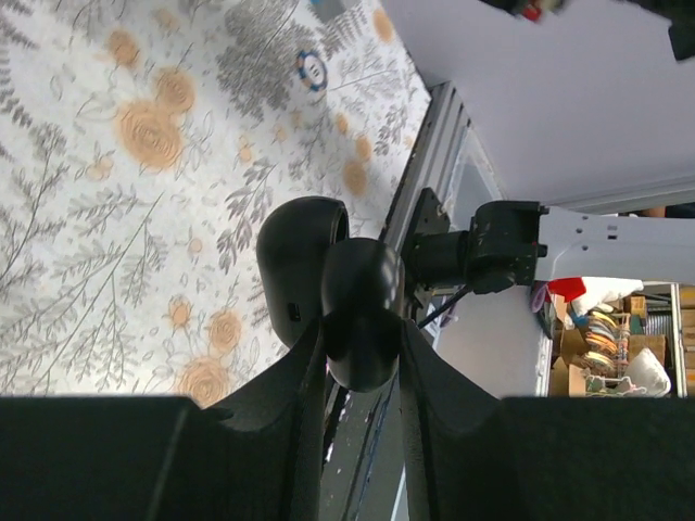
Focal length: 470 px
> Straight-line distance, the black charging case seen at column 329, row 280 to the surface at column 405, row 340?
Estimated: 2.5 centimetres.
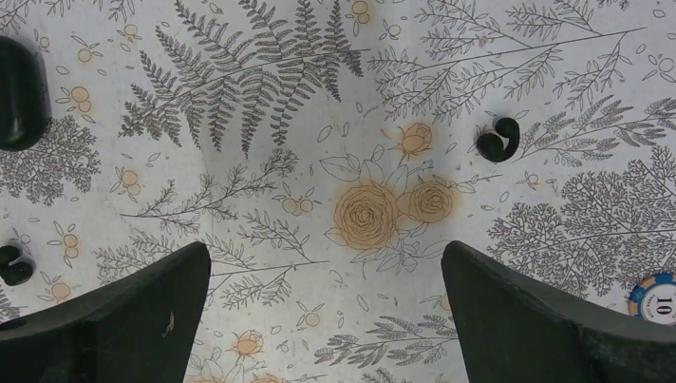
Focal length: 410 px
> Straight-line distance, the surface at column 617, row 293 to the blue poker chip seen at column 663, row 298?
Estimated: 2.8 centimetres.
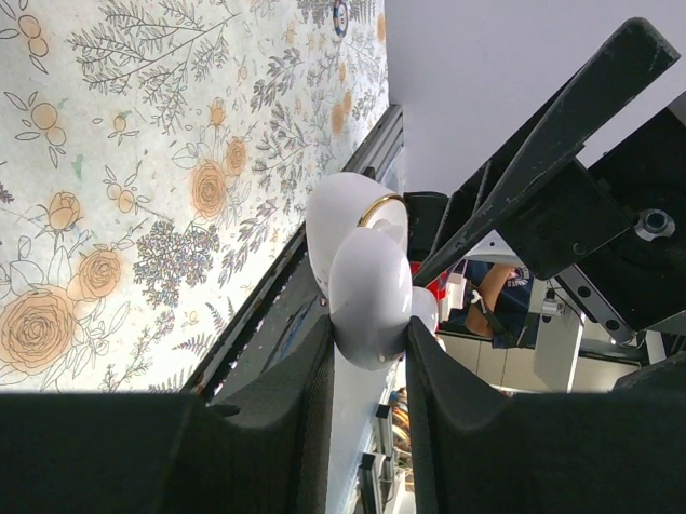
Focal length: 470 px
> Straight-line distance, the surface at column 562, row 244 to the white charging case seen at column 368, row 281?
Estimated: 12.2 centimetres.
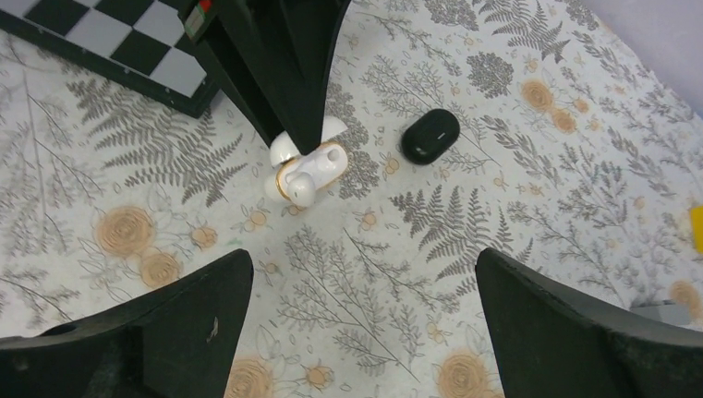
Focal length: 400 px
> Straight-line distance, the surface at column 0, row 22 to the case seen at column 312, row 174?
Estimated: 29.2 centimetres.
